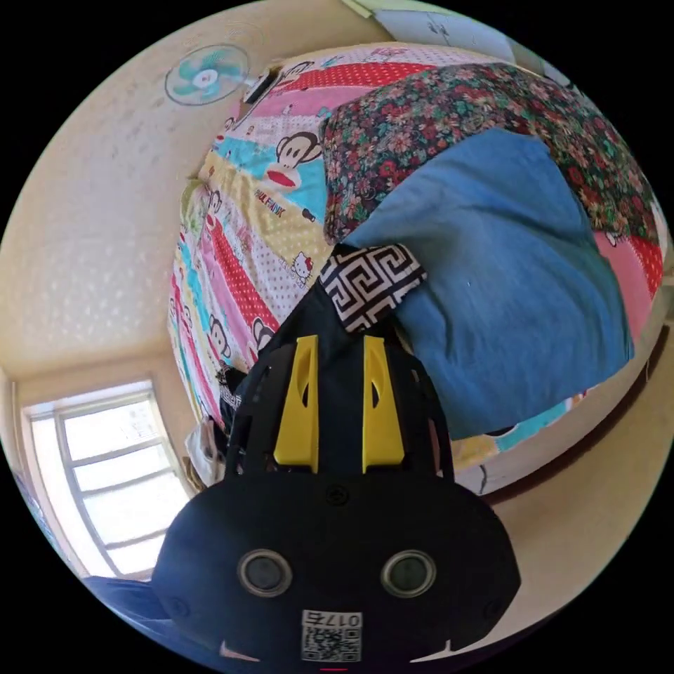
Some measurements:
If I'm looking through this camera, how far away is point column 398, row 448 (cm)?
Roughly 6.1 cm
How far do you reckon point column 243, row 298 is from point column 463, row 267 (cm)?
Roughly 47.1 cm
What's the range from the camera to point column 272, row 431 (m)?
Roughly 0.066 m
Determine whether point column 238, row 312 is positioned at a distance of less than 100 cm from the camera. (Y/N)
Y
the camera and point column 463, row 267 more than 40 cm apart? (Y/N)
N
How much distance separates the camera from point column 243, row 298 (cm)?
Roughly 46.2 cm
